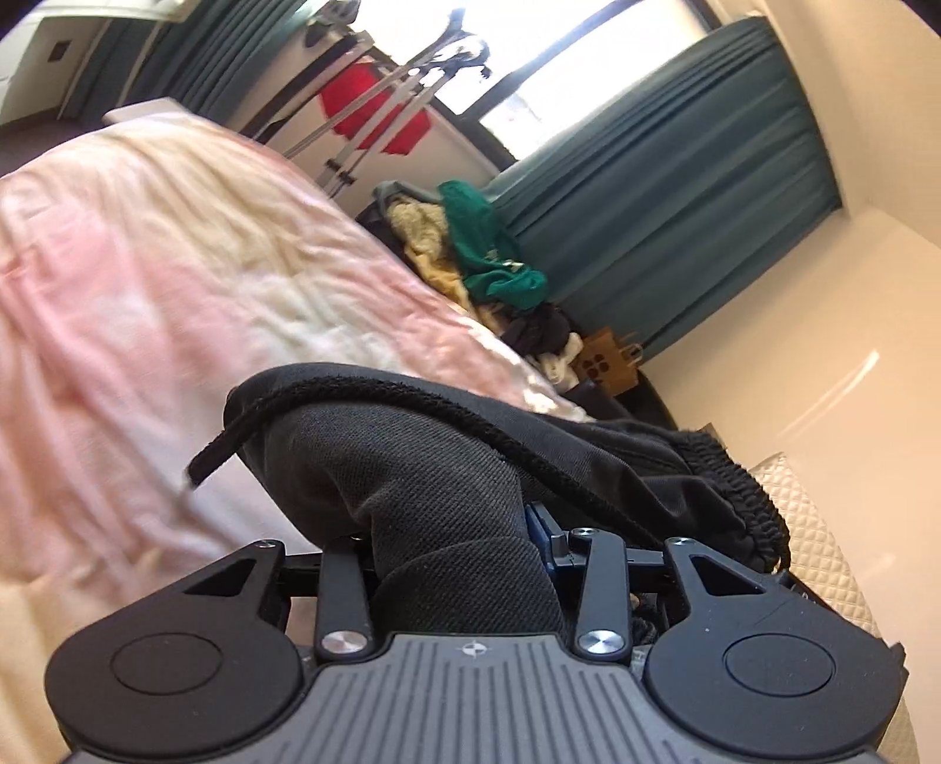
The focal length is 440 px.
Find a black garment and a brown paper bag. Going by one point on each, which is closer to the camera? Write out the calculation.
Black garment: pixel (424, 463), depth: about 10.0 cm
Brown paper bag: pixel (611, 365), depth: about 195.4 cm
Compare the depths: 10.0 < 195.4
Closer: black garment
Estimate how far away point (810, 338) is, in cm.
160.8
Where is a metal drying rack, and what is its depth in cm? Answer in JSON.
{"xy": [376, 126], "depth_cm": 105.8}
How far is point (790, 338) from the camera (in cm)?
170.0
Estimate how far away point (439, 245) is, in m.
1.484
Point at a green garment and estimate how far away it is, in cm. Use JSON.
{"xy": [494, 247], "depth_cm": 165.3}
